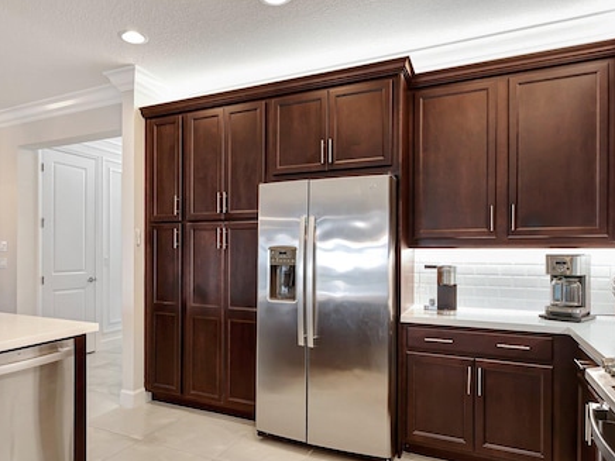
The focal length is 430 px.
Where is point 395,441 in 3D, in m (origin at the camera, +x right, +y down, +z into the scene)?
(0.54, 1.31, 2.69)

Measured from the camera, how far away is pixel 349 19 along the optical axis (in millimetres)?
2826

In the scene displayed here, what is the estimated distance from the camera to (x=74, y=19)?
2645mm

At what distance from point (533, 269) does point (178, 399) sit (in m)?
2.76

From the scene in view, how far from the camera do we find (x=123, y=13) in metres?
2.62

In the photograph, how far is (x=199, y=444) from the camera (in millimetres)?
2729

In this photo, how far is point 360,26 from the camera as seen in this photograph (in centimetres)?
292

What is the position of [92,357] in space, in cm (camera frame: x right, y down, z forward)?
(-256, 151, 481)

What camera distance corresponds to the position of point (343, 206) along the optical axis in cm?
270

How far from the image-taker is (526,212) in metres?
2.78

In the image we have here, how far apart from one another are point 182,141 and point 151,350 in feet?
5.67

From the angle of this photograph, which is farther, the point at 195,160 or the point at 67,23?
the point at 195,160

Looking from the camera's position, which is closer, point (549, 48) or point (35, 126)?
point (549, 48)

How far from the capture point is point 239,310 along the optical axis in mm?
3158

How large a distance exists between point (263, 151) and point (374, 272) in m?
1.22

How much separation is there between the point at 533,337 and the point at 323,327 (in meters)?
1.15

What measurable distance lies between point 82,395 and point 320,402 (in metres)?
1.41

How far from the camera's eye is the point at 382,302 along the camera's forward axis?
260cm

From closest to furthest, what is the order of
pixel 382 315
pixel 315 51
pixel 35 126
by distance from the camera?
pixel 382 315, pixel 315 51, pixel 35 126

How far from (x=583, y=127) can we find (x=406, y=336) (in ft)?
5.11

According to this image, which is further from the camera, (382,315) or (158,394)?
(158,394)

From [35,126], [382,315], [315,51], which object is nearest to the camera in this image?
[382,315]

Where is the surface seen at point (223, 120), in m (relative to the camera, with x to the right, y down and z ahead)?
(-0.65, -0.83, 3.28)
